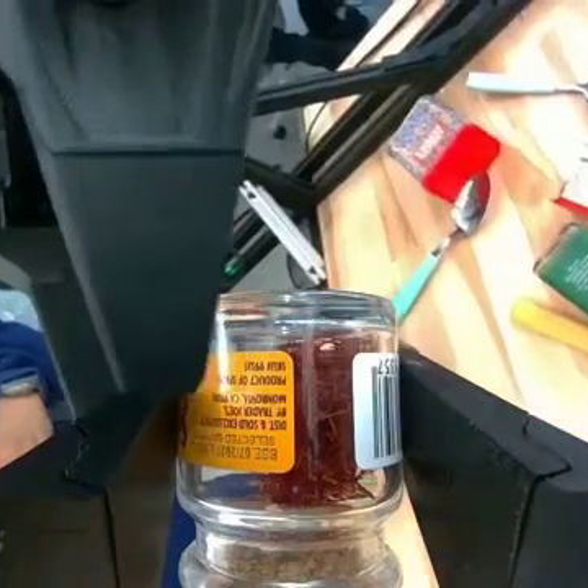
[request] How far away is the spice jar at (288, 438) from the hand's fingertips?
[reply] approx. 29 mm
